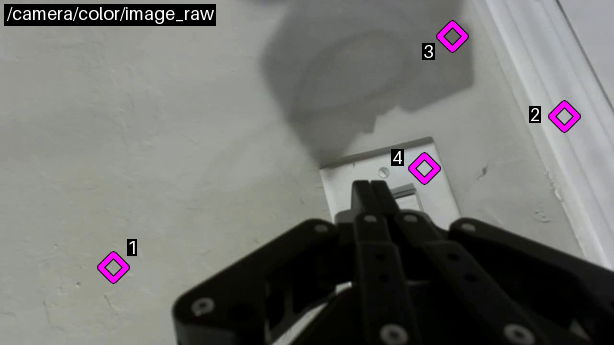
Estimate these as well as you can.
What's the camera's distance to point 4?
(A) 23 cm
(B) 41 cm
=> A
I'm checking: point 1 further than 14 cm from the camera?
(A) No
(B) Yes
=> B
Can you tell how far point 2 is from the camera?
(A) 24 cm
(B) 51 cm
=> A
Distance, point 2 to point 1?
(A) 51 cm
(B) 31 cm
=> B
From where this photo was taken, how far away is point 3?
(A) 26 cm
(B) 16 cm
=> A
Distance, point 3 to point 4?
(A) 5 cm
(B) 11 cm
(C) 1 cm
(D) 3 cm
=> B
